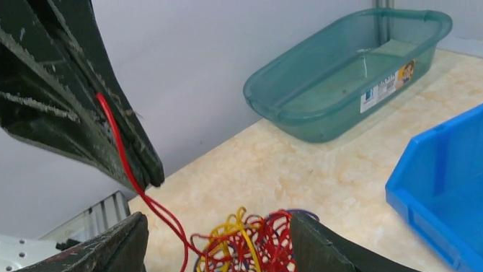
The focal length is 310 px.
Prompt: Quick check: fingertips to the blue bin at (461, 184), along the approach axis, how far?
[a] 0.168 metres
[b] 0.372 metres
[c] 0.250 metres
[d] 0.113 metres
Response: [a] 0.168 metres

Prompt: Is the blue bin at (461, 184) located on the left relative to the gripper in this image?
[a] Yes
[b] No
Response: [b] No

